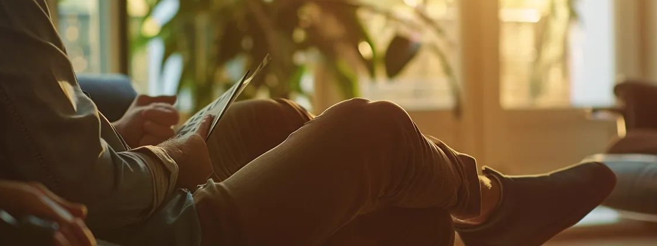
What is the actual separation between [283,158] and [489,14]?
3018 millimetres

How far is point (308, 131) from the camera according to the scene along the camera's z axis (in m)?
1.16

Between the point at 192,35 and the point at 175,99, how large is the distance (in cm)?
149

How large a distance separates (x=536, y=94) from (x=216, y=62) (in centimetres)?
184

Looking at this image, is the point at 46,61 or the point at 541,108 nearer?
the point at 46,61

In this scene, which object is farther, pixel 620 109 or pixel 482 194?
pixel 620 109

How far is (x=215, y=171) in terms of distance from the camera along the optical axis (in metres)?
1.42

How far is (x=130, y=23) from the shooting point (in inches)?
127

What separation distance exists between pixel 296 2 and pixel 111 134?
6.16 feet

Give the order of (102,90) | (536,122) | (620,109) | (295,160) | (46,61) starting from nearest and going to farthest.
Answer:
(46,61) < (295,160) < (102,90) < (620,109) < (536,122)

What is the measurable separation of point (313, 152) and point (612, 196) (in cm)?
149

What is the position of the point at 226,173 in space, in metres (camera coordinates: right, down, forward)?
(-0.16, 0.08, 1.43)

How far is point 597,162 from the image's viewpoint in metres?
1.59

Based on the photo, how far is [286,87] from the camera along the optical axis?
2911mm

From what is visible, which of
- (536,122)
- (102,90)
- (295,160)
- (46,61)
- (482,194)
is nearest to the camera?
(46,61)

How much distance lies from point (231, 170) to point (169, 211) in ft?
1.20

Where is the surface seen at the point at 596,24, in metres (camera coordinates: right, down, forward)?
(1.28, -0.47, 4.39)

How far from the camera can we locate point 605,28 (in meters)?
4.38

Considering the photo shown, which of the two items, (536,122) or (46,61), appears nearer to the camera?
(46,61)

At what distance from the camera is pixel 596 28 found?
439 centimetres

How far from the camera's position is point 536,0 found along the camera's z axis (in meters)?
4.17

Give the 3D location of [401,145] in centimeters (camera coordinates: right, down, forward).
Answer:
(10, 3, 121)

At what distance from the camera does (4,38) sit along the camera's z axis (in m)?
0.91
